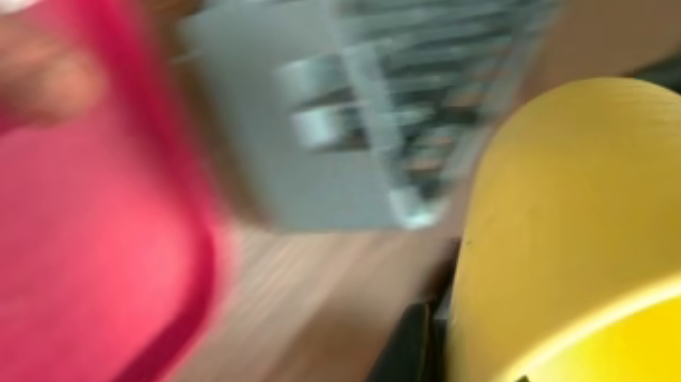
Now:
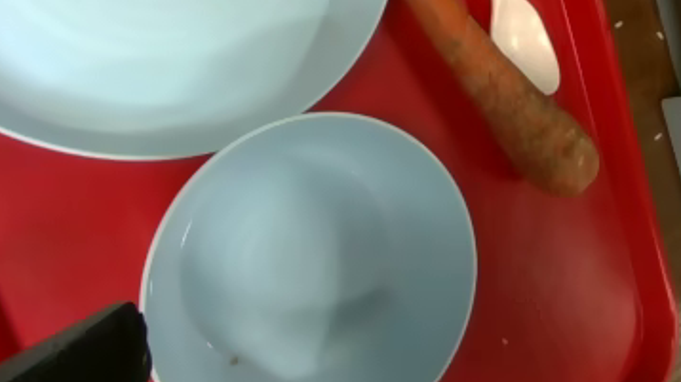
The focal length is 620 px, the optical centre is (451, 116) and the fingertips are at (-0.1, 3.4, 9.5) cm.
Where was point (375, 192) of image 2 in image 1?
out of view
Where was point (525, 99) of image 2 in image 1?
out of view
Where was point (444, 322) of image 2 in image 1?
out of view
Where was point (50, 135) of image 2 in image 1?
out of view
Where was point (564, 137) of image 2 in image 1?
[38, 57]
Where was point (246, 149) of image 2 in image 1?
out of view
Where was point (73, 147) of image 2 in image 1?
out of view
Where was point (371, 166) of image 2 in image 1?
out of view
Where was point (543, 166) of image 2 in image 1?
[6, 93]
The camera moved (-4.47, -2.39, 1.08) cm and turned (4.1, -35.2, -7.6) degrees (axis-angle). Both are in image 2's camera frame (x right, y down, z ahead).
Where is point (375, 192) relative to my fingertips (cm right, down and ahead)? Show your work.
In image 1: out of view, so can't triangulate
Depth by eye ≈ 26.1 cm
Right of the camera = (x - centre x) * depth / focal length = (375 - 451) * 26.1 / 620 = -3.2 cm
Down from the camera = (y - centre y) * depth / focal length = (192 - 116) * 26.1 / 620 = 3.2 cm
Offset = (right, down, depth) - fingertips = (-3.2, 3.2, 26.1) - (-0.1, 3.4, 9.5) = (-3.1, -0.2, 16.6) cm
Would the fingertips close on that exact spot? no
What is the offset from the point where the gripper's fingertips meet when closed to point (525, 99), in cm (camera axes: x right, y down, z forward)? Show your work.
In image 1: out of view, so can't triangulate
Depth by eye ≈ 27.6 cm
Right of the camera = (x - centre x) * depth / focal length = (525 - 451) * 27.6 / 620 = 3.3 cm
Down from the camera = (y - centre y) * depth / focal length = (99 - 116) * 27.6 / 620 = -0.8 cm
Offset = (right, down, depth) - fingertips = (3.3, -0.8, 27.6) - (-0.1, 3.4, 9.5) = (3.4, -4.2, 18.1) cm
Would the fingertips close on that exact spot? no
